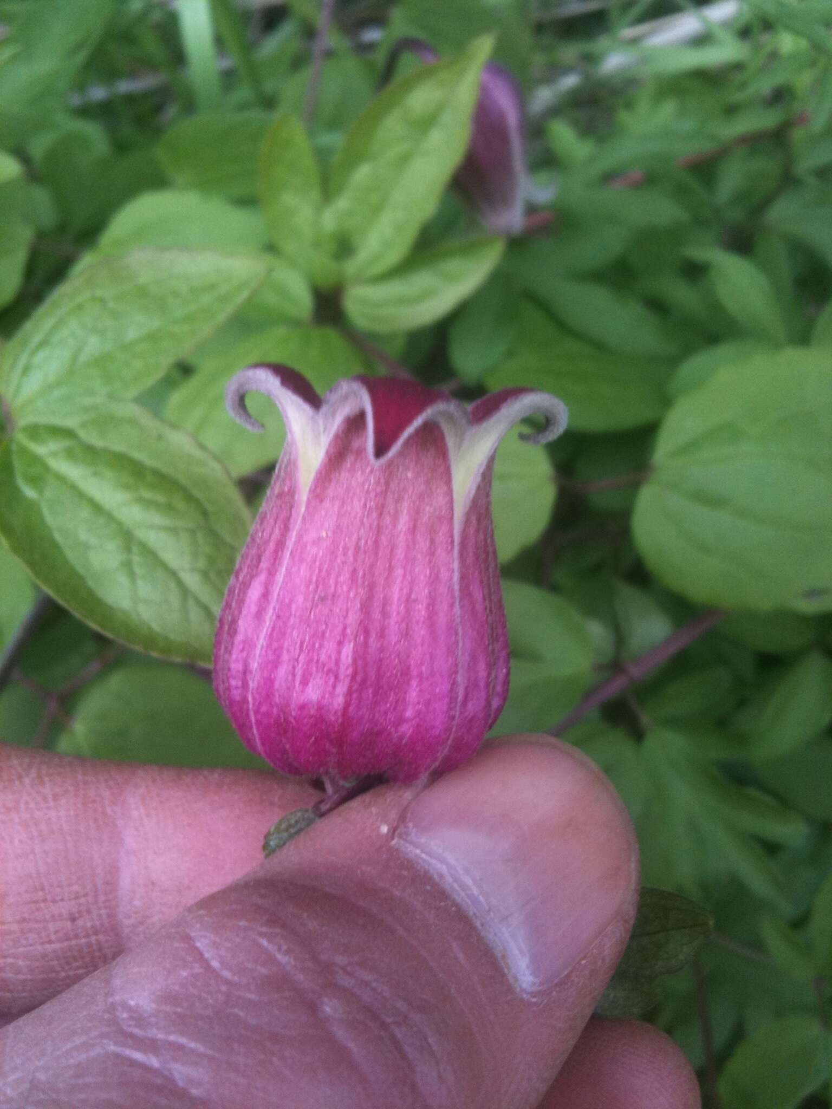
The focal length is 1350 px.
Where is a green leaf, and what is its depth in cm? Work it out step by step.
Pixel: (403, 161)
Opposite edges: (348, 276), (476, 39)
Size in pixels = sqrt((476 - 348)^2 + (276 - 39)^2) = 269 px
True size ≈ 2.5 cm
Depth = focal length * true size / size in pixels = 1350 * 2.5 / 269 = 12.5 cm
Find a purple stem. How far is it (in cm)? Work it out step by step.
Pixel: (640, 666)
Opposite edges: (549, 733), (720, 609)
Size in pixels = sqrt((720 - 549)^2 + (733 - 609)^2) = 211 px
True size ≈ 2.0 cm
Depth = focal length * true size / size in pixels = 1350 * 2.0 / 211 = 12.8 cm
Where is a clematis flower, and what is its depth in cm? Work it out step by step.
Pixel: (371, 578)
Opposite edges: (340, 777), (401, 382)
Size in pixels = sqrt((401 - 340)^2 + (777 - 382)^2) = 400 px
True size ≈ 2.7 cm
Depth = focal length * true size / size in pixels = 1350 * 2.7 / 400 = 9.1 cm
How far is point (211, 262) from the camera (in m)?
0.108
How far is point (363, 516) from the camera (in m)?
0.090
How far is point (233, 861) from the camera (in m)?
0.119
